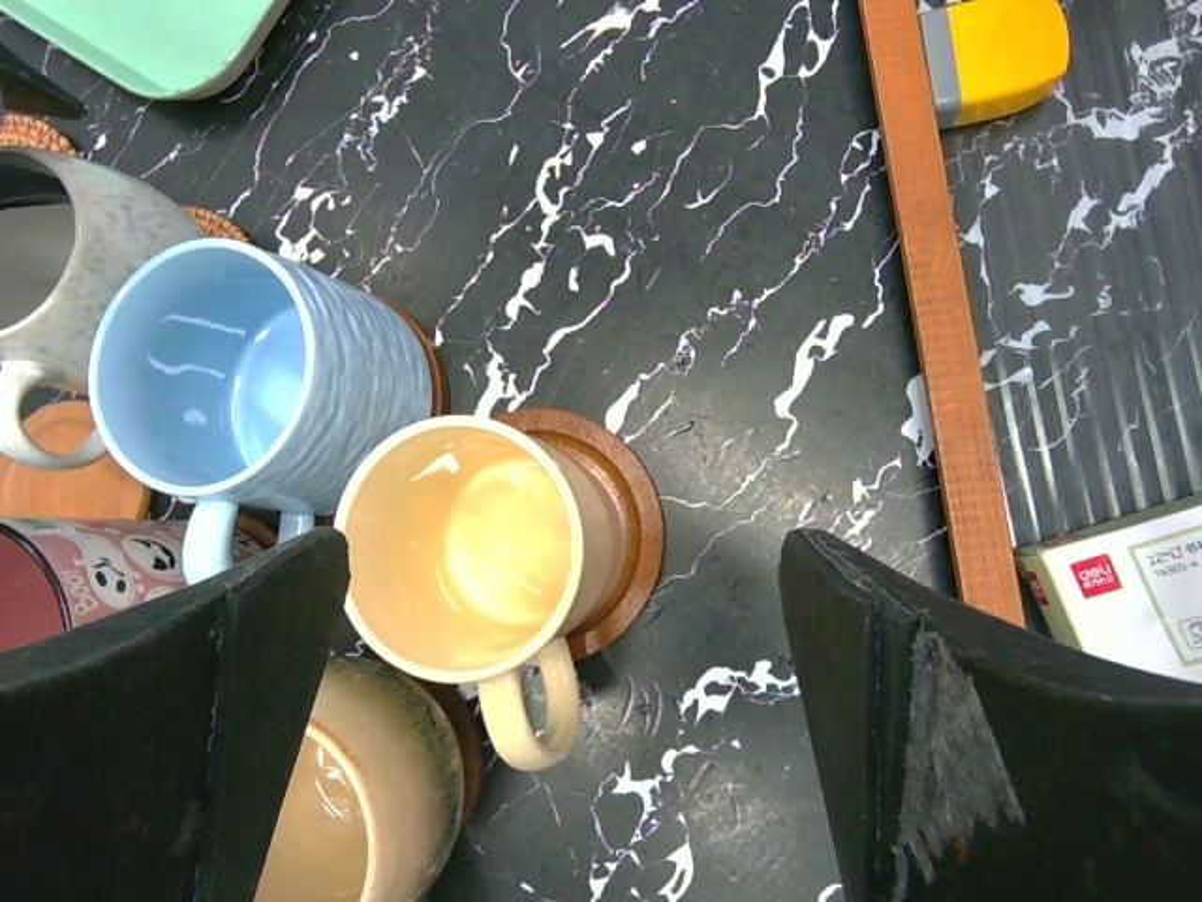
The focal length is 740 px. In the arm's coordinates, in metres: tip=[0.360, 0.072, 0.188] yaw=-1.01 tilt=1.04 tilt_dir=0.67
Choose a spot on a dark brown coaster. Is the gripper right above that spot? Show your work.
Dark brown coaster: at (570, 433)
Where the gripper would land: (647, 554)
Offset right in the image: about -0.032 m
Offset up in the image: about 0.052 m
Image right, in the arm's axes = (cos(yaw), sin(yaw)) = (cos(-1.01), sin(-1.01)) = (0.532, -0.847)
Image up, in the arm's axes = (-sin(yaw), cos(yaw)) = (0.847, 0.532)
Move = offset right * image right + offset up * image up = -0.032 * (0.532, -0.847) + 0.052 * (0.847, 0.532) = (0.027, 0.055) m
Target = tip + move = (0.360, 0.072) + (0.027, 0.055) = (0.387, 0.127) m
Distance to move = sqrt(0.027^2 + 0.055^2) = 0.061 m
Lined up (within 0.02 m)? 0.061 >= 0.02, so no
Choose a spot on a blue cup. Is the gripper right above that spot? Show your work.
Blue cup: at (248, 374)
Where the gripper would land: (647, 554)
Offset right in the image: about -0.181 m
Offset up in the image: about 0.083 m
Image right, in the arm's axes = (cos(yaw), sin(yaw)) = (cos(-1.01), sin(-1.01)) = (0.532, -0.847)
Image up, in the arm's axes = (-sin(yaw), cos(yaw)) = (0.847, 0.532)
Move = offset right * image right + offset up * image up = -0.181 * (0.532, -0.847) + 0.083 * (0.847, 0.532) = (-0.026, 0.197) m
Target = tip + move = (0.360, 0.072) + (-0.026, 0.197) = (0.334, 0.269) m
Distance to move = sqrt((-0.026)^2 + 0.197^2) = 0.199 m
Lined up (within 0.02 m)? 0.199 >= 0.02, so no
